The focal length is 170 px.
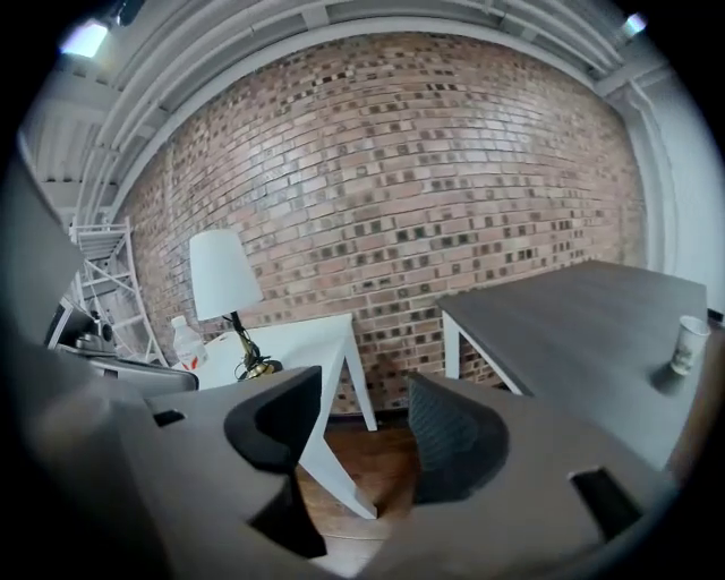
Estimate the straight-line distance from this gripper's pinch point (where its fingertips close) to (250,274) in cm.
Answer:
34.5

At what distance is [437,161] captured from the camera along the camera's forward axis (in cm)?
59.7

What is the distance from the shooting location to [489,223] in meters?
0.637

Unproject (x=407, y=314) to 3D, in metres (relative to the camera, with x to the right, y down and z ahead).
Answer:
(0.196, 0.124, 0.756)

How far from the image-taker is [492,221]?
63.3 centimetres

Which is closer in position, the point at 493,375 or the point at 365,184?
the point at 365,184

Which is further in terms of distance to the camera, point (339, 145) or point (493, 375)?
point (493, 375)

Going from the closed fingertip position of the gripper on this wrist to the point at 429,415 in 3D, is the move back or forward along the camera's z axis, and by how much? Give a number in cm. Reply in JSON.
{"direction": "back", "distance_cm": 3.8}

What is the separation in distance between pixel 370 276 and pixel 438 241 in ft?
1.076

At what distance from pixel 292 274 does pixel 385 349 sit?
0.569 m

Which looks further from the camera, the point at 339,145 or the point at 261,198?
the point at 261,198

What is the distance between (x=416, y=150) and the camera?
0.593 meters

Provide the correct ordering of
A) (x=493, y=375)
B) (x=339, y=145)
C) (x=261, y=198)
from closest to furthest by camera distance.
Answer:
(x=339, y=145), (x=261, y=198), (x=493, y=375)

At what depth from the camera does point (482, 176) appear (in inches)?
23.25

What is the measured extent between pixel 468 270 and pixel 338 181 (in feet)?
2.247

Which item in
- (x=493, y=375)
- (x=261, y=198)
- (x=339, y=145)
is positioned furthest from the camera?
(x=493, y=375)

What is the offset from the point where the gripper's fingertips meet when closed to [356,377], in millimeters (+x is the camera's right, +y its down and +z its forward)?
(-31, 389, 666)

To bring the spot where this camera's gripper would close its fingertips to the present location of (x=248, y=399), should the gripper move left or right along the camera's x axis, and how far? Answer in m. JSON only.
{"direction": "left", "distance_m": 0.036}

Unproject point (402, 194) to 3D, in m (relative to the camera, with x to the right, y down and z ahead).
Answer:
(0.159, -0.384, 0.644)

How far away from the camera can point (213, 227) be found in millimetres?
727

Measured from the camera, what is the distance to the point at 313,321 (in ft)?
2.540

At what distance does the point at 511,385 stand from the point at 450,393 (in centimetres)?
37.0

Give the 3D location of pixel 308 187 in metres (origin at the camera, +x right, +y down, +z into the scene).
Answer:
(-0.241, -0.434, 0.661)

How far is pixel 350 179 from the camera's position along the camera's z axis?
0.644 metres

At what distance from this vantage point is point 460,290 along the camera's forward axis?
28.14 inches

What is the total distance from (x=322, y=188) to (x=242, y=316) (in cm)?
78.5

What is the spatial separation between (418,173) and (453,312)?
0.571 metres
